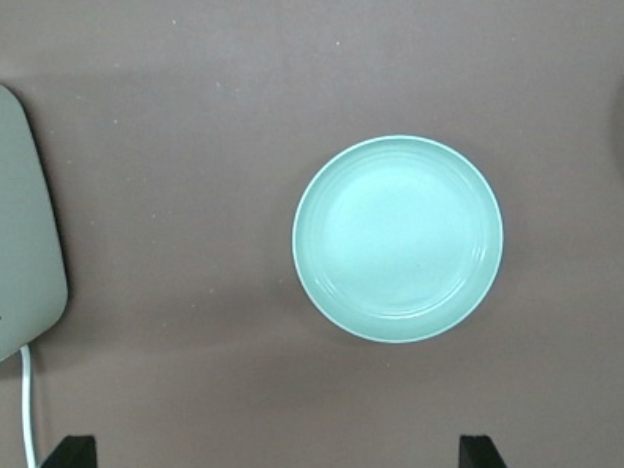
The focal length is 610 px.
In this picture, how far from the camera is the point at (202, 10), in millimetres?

That's 571 mm.

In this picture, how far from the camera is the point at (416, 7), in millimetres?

That's 567 mm.

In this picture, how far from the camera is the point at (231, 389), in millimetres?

That's 632 mm.

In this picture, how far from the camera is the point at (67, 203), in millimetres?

That's 603 mm.

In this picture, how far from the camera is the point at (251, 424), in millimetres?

That's 637 mm.

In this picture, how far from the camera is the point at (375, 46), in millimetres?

That's 574 mm.

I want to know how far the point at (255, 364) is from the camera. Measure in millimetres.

Somewhere near 627 mm.

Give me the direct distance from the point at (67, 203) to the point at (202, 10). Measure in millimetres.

I'd say 229 mm.

